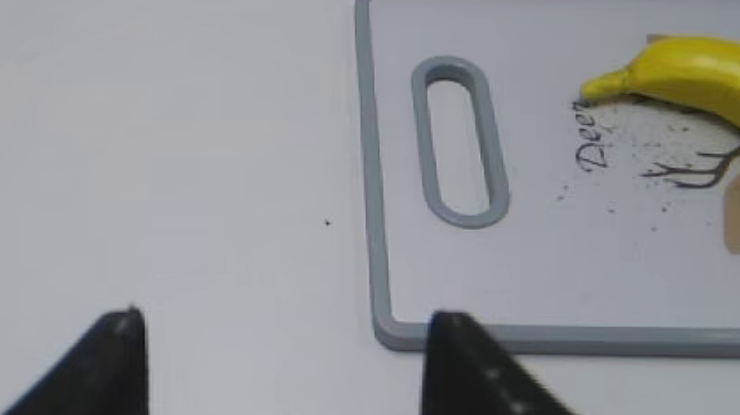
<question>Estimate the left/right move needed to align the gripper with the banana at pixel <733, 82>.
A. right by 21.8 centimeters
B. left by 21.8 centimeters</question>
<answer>A</answer>
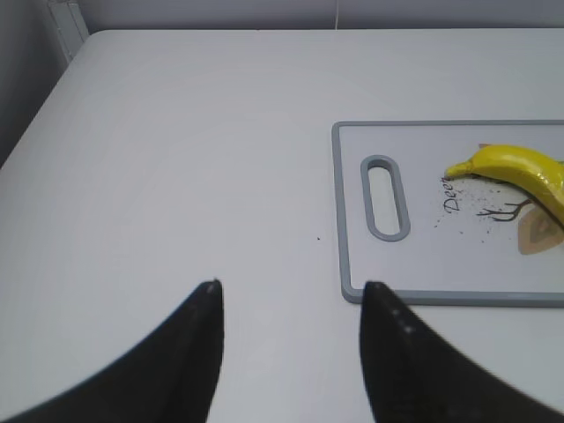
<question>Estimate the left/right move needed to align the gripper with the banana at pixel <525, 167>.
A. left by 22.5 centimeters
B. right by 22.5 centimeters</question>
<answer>B</answer>
